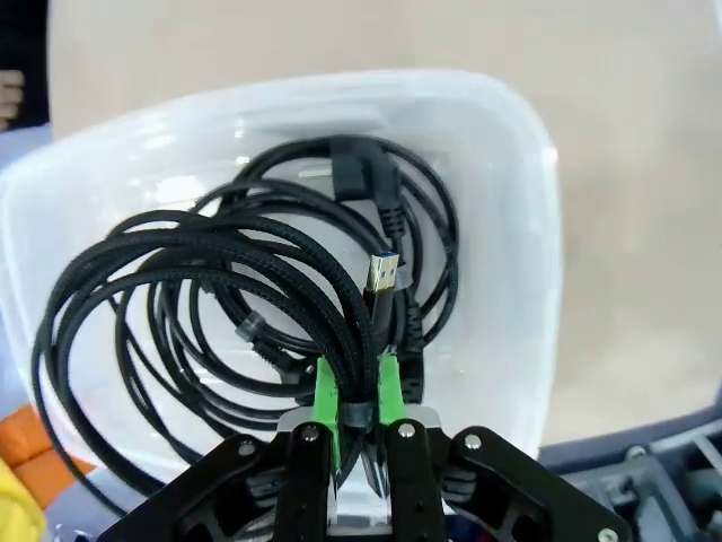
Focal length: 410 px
(1) How far does the spot at pixel (457, 386) lie from the point of view of this shot?
[a] 0.569 m [b] 0.297 m
Solution: [b]
(2) What's the camera's distance to the spot at pixel (262, 34)?
[a] 0.246 m [b] 0.451 m
Solution: [a]
(3) If I'm looking through this camera, how far away is the spot at pixel (221, 52)?
[a] 0.252 m [b] 0.376 m
Solution: [a]
(4) What's the camera depth reading for the spot at pixel (591, 322)?
[a] 0.753 m [b] 0.451 m [c] 0.270 m
Solution: [c]
(5) Distance of the spot at pixel (50, 454) from camera < 0.36 m?
[a] Yes [b] No
Solution: [b]
(6) Find the depth of the spot at pixel (599, 490).
[a] 0.798 m [b] 1.169 m
Solution: [b]
